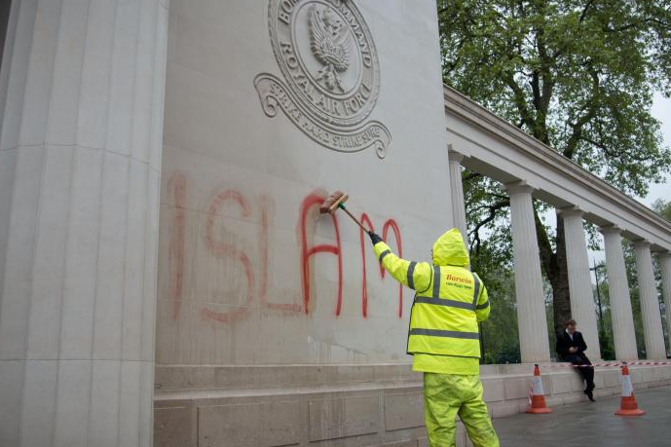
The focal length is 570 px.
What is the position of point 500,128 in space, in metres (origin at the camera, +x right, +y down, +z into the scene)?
(3.94, -2.28, 13.41)

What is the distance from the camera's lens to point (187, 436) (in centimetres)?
438

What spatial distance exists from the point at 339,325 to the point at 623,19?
2146 cm

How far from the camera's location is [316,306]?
235 inches

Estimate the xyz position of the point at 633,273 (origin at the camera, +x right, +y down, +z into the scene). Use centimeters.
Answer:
(2520, 420, 4735)

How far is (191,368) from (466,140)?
9.41 metres

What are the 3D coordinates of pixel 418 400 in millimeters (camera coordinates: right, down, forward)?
(953, 2032, 6544)

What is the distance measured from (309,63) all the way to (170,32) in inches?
73.1

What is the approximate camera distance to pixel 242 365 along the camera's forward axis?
503 centimetres

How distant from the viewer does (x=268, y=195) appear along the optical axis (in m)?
5.67

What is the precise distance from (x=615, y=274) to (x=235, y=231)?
16.5 m

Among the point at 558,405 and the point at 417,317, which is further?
the point at 558,405

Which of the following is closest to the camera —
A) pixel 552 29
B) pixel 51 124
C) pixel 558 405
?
pixel 51 124

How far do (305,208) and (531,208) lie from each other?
10141 mm

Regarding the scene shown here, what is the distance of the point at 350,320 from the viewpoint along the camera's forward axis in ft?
20.7

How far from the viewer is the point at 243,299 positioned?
523 cm

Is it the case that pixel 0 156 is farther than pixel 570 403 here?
No

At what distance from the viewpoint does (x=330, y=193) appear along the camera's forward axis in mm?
6437

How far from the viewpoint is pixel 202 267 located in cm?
494

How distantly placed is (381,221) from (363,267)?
72cm

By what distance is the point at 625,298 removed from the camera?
18051 millimetres

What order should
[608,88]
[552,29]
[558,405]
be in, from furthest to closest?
1. [608,88]
2. [552,29]
3. [558,405]

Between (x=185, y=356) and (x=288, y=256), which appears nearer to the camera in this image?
(x=185, y=356)
